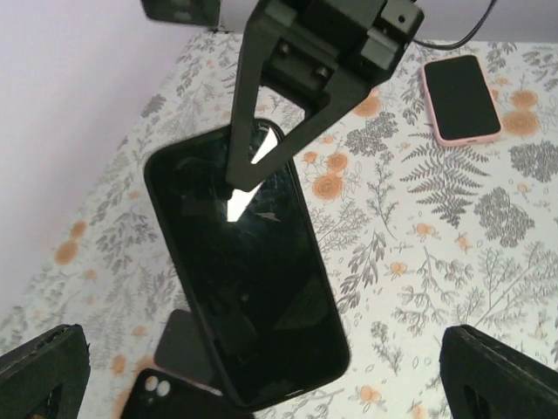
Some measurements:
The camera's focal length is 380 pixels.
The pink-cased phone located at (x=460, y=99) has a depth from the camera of 51.4 cm.
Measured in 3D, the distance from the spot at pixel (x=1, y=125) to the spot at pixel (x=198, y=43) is 40.7 cm.
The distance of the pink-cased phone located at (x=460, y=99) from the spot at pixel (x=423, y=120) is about 5.3 cm.
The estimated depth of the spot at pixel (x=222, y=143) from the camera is 18.9 cm.
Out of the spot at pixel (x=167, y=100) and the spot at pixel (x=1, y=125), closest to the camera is the spot at pixel (x=1, y=125).
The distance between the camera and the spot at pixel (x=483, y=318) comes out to 39.1 cm.
